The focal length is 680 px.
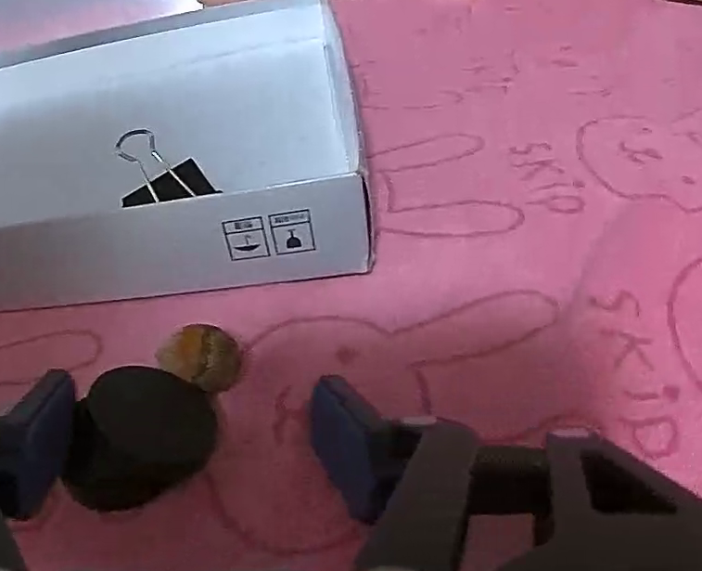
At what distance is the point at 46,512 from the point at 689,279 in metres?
0.20

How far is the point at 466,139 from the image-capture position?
29.2 centimetres

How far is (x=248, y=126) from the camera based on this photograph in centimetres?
31.5

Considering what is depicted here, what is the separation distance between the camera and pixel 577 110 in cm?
30.5

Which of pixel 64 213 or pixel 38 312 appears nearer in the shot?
pixel 38 312

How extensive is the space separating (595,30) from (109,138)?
0.29 metres

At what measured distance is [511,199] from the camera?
0.828ft

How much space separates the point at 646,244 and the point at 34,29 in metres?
0.50

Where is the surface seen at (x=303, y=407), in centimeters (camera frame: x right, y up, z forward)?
(-1.2, -3.3, 18.4)

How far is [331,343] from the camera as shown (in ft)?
0.66

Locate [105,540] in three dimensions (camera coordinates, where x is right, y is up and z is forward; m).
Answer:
(-0.056, -0.063, 0.152)

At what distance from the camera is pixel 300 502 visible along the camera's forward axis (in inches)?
6.29

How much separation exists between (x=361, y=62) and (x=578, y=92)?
0.13m

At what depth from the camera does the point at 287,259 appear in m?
0.22

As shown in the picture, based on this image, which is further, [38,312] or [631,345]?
[38,312]

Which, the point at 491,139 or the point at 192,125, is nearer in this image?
the point at 491,139

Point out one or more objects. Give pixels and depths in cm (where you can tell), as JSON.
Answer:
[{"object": "white shallow box", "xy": [33, 279], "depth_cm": 21.3}, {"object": "black binder clip", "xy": [168, 184]}]

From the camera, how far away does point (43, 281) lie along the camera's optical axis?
21.4 centimetres
